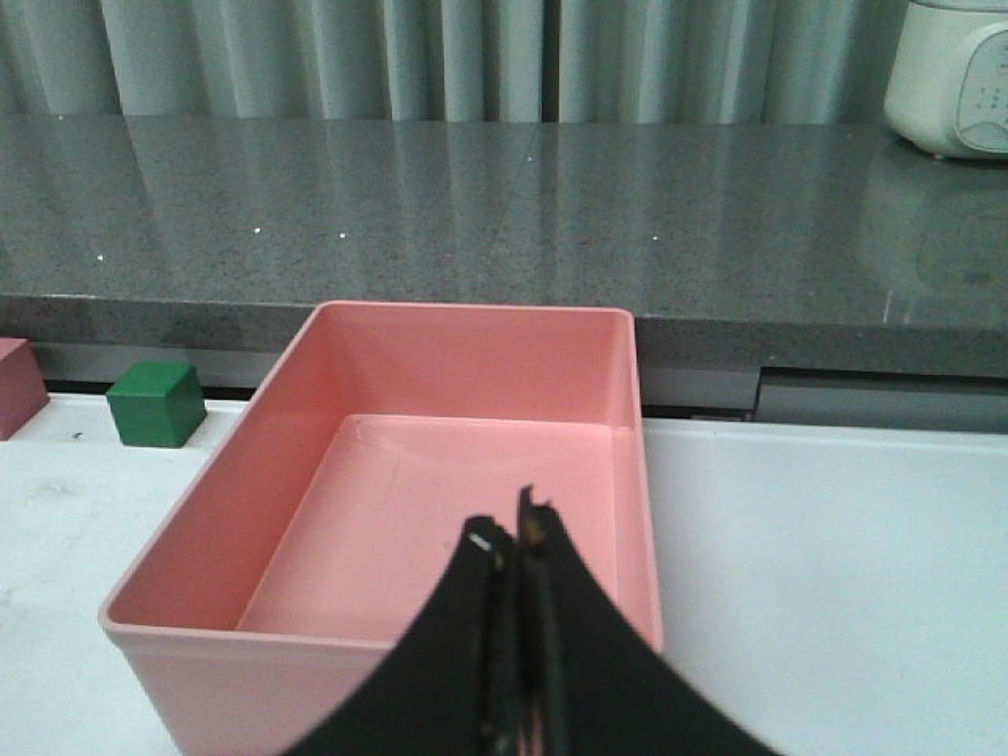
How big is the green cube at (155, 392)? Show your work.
True size ≈ 6.6 cm
Edge pixels: (155, 363), (155, 446)
Size in pixels = 446 - 363 = 83 px
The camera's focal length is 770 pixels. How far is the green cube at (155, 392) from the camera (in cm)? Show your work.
Depth = focal length × true size / size in pixels = 770 × 6.6 / 83 = 61.2 cm
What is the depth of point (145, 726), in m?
0.404
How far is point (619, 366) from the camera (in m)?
0.572
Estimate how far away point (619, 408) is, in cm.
55.4
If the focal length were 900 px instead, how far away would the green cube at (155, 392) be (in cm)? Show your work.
Depth = focal length × true size / size in pixels = 900 × 6.6 / 83 = 71.6 cm
